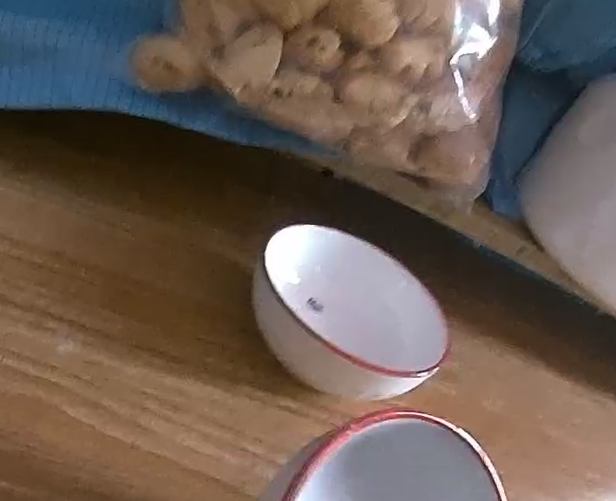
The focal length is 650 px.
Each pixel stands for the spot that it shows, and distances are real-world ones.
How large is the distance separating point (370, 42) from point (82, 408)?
0.17 m

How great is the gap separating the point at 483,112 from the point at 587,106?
75mm

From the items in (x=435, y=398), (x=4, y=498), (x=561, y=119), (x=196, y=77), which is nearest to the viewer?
(x=4, y=498)

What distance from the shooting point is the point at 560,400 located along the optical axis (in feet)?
1.18

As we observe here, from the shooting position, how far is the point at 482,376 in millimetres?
336

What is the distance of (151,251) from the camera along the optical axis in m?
0.29

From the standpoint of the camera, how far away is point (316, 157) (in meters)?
0.30

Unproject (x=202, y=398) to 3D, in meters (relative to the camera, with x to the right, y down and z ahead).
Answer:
(-0.039, 0.054, 0.232)

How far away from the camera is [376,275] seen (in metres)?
0.30

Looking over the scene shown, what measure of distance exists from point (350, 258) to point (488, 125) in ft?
0.30

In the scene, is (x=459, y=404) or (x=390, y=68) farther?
(x=459, y=404)

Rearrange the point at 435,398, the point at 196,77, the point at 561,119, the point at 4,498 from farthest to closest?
1. the point at 561,119
2. the point at 435,398
3. the point at 196,77
4. the point at 4,498

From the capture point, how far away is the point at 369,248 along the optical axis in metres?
0.30

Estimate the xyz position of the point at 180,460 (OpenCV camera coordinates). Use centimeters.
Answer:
(-4.3, 6.9, 20.5)

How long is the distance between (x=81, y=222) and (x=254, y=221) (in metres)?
0.10

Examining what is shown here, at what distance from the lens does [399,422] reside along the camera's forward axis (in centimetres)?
16.7

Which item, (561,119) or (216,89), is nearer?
(216,89)

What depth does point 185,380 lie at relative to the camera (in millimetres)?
235

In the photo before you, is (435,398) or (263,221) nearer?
(435,398)

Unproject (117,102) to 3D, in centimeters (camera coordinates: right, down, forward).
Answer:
(-7.7, -6.4, 25.8)

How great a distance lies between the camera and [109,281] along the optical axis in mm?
259

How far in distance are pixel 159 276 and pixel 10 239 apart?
66mm

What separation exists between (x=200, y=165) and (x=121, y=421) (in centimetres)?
19.5
